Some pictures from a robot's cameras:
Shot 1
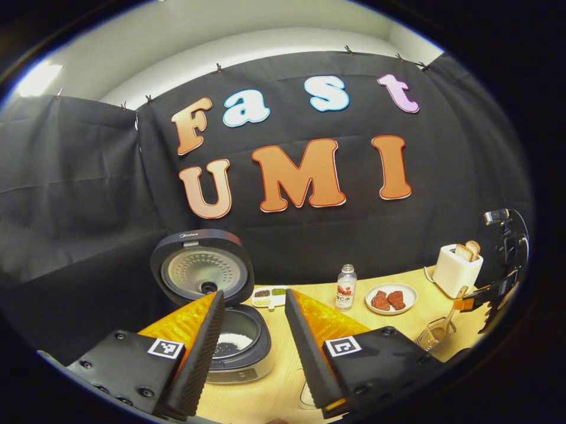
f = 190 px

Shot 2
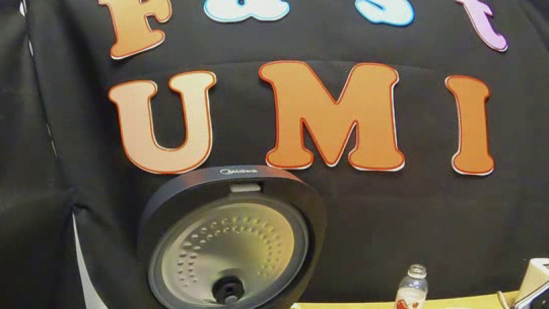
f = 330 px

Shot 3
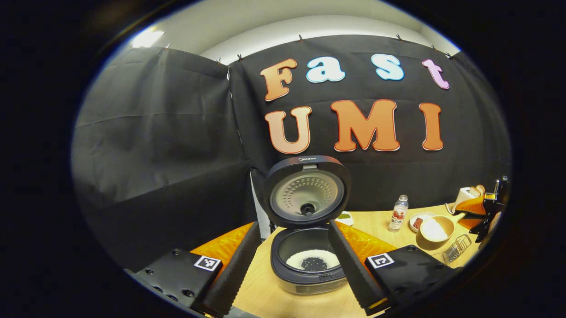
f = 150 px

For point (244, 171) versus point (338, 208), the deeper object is point (244, 171).
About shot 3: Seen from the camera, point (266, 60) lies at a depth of 879 millimetres.
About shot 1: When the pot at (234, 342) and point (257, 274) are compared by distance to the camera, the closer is the pot at (234, 342).
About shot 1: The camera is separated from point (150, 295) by 744 millimetres.
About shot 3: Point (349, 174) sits 336 millimetres from the camera.
